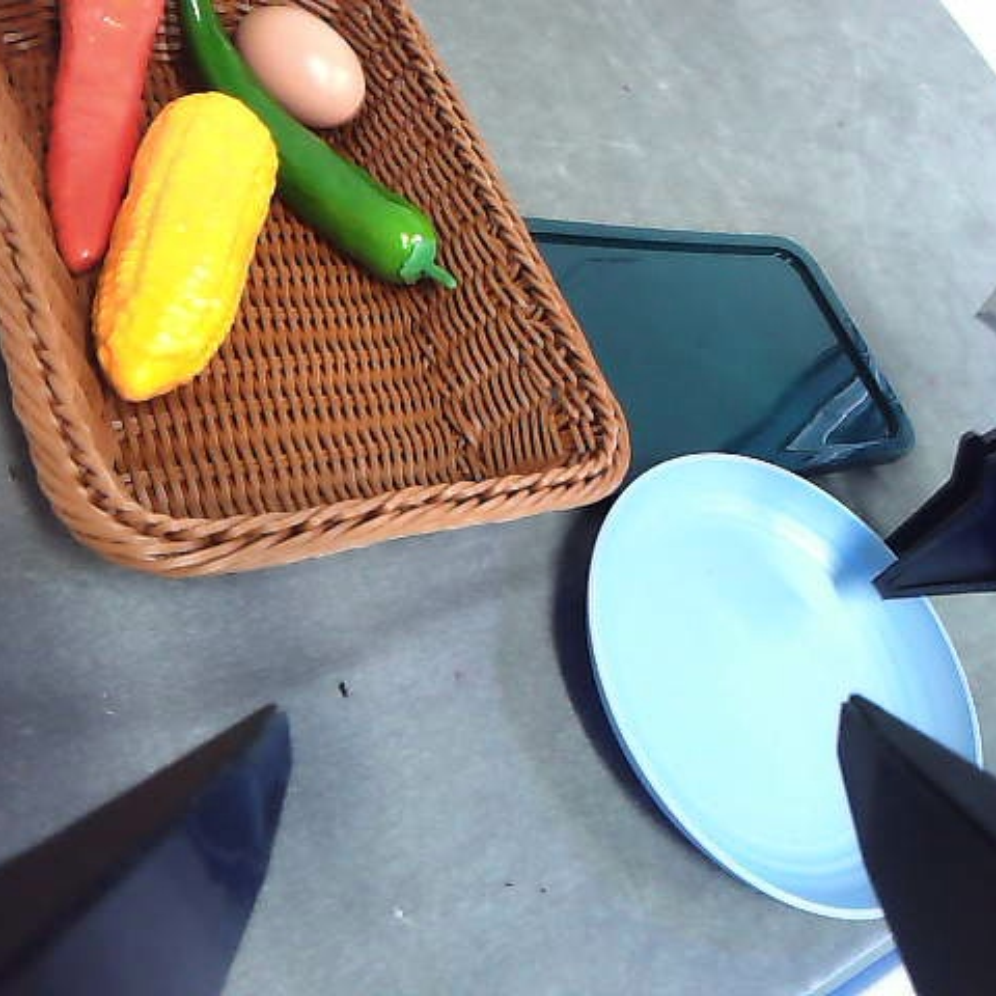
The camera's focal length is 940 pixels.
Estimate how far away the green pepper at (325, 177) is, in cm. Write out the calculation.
Actual size ≈ 13.9 cm
Opposite edges: (187, 41), (424, 276)
Size in pixels = √((424 - 187)² + (276 - 41)²) = 334 px
Distance from the camera = focal length · actual size / size in pixels = 940 · 13.9 / 334 = 39.1 cm
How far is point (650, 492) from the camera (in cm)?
41.7
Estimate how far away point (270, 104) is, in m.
0.395
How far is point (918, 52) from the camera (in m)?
0.950
